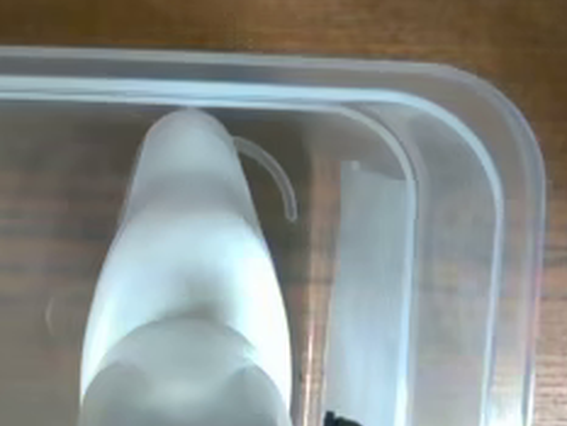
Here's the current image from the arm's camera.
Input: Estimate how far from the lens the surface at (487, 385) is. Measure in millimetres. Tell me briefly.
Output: In this image, the depth of the surface at (487, 385) is roughly 130 mm.
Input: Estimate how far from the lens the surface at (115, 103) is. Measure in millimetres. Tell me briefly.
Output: In this image, the depth of the surface at (115, 103) is roughly 208 mm.
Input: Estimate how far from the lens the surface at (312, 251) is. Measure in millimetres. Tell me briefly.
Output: In this image, the depth of the surface at (312, 251) is roughly 225 mm.
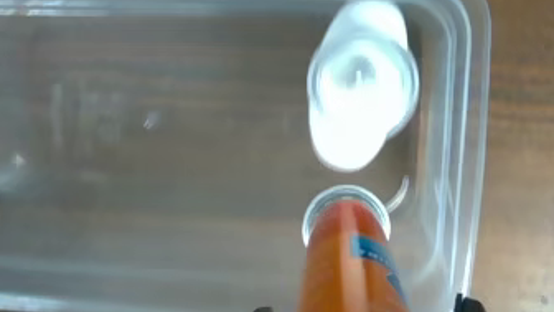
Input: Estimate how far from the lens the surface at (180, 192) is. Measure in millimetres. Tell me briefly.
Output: In this image, the depth of the surface at (180, 192) is roughly 313 mm.
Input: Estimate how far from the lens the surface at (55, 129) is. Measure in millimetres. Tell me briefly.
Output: In this image, the depth of the surface at (55, 129) is roughly 320 mm.
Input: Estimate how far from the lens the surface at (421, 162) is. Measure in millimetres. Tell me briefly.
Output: In this image, the depth of the surface at (421, 162) is roughly 283 mm.
